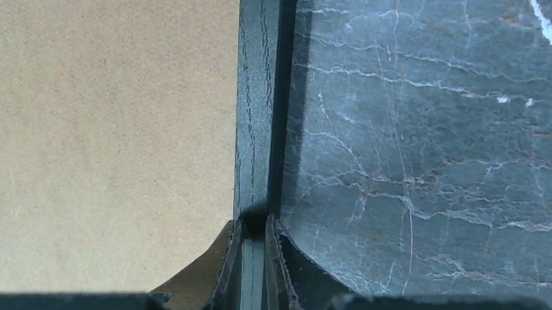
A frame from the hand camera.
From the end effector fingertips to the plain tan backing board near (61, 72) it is twelve centimetres.
